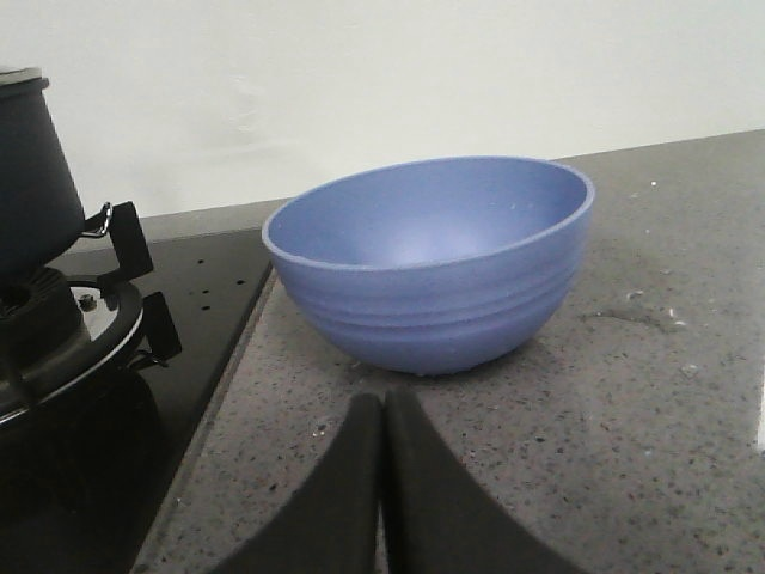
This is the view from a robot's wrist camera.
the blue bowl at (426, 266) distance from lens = 0.208 meters.
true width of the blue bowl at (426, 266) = 0.121 meters.
